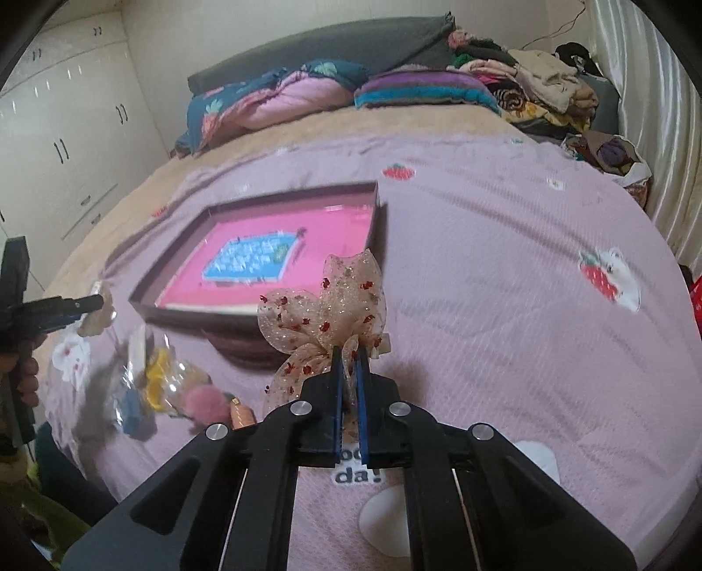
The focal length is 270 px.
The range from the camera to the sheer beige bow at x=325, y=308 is 0.142 meters.
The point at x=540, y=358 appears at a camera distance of 0.166 meters.
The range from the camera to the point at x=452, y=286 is 0.232 meters.
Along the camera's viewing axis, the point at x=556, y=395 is 0.144 meters out.
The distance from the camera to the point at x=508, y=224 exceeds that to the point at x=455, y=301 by 0.056 meters.
